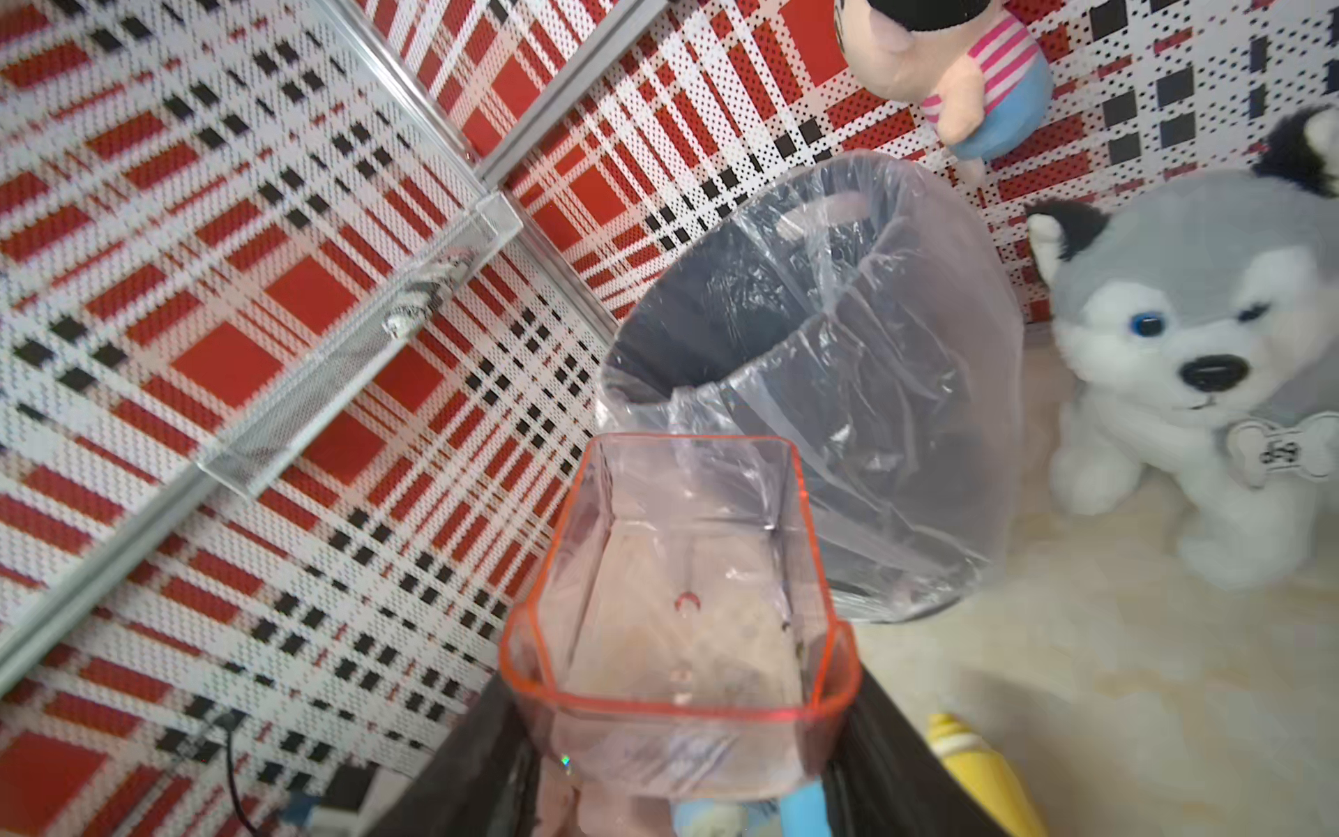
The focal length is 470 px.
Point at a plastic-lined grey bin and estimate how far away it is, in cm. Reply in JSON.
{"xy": [830, 326], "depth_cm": 21.1}
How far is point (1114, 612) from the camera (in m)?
0.317
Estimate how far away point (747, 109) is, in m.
0.499
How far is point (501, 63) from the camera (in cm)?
58.4
